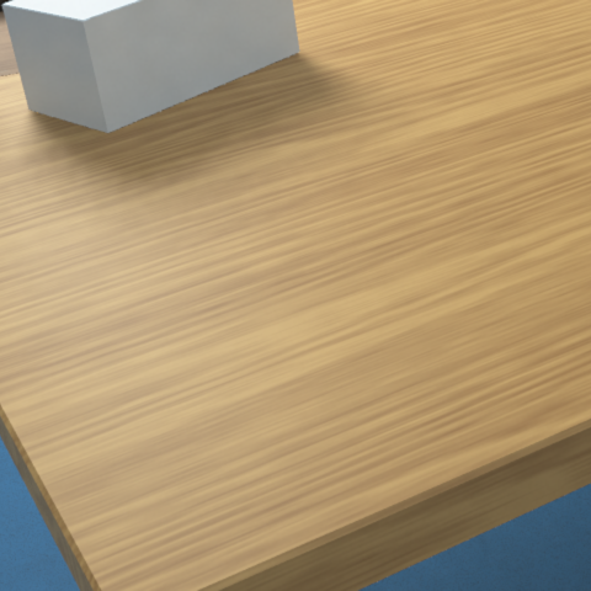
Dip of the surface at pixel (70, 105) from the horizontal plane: 90°
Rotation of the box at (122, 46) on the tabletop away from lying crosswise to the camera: 44°
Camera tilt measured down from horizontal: 28°
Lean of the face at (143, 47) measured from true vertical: 0°
